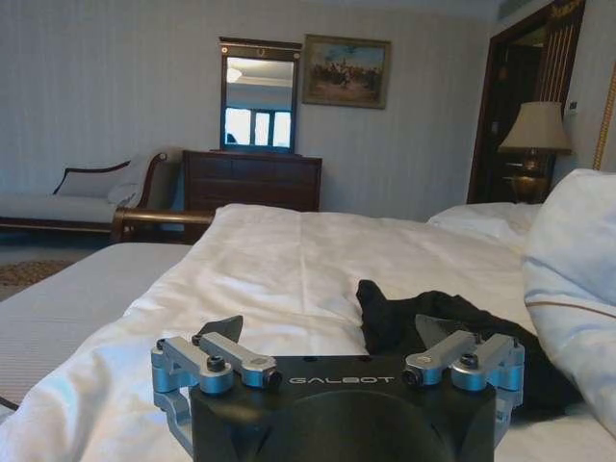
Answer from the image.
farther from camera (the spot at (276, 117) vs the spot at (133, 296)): spot at (276, 117)
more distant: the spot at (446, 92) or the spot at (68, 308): spot at (446, 92)
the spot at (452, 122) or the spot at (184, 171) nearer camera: spot at (184, 171)
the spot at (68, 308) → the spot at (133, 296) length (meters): 0.16
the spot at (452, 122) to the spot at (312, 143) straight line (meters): 1.40
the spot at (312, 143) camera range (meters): 3.66
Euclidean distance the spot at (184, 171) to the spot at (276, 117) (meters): 1.02
